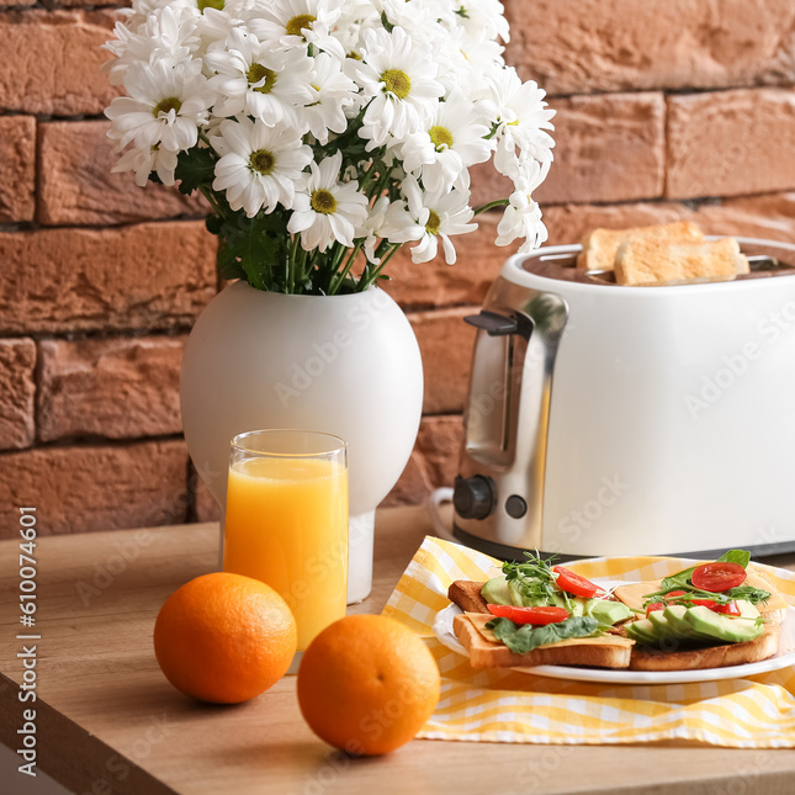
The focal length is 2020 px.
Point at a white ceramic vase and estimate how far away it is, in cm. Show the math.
Location: (306, 391)
Edge pixels: (200, 317), (407, 460)
Apparent size = sqrt((407 - 200)^2 + (460 - 317)^2) = 252 px
Physical size ≈ 16.1 cm
Distance from the camera = focal length * physical size / apparent size = 2020 * 16.1 / 252 = 129.1 cm
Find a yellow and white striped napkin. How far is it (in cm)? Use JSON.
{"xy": [685, 710], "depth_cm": 115.2}
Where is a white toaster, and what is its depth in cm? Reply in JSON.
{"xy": [664, 413], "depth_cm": 135.6}
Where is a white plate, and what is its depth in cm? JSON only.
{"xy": [788, 656], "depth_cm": 118.2}
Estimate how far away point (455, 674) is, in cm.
120.7
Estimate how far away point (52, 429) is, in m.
1.498
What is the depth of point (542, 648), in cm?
116.7
